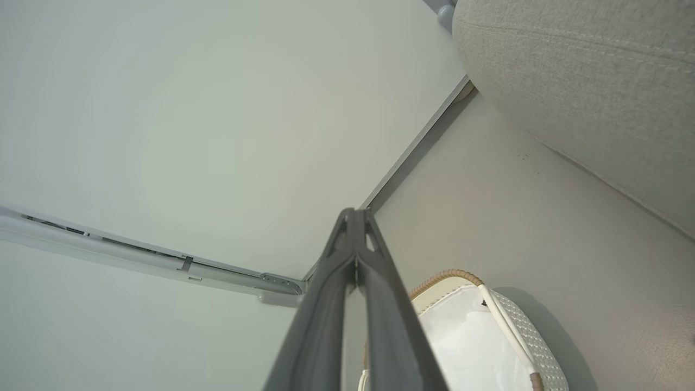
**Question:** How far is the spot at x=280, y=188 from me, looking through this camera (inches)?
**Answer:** Approximately 32.1 in

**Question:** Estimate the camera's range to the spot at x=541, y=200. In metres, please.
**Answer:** Approximately 0.499 m

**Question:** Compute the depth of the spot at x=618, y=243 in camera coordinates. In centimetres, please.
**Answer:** Approximately 38.0 cm

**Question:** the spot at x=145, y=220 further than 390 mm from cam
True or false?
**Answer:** True

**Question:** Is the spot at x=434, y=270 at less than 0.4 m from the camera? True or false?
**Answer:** False

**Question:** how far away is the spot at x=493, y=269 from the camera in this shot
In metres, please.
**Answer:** Approximately 0.533 m

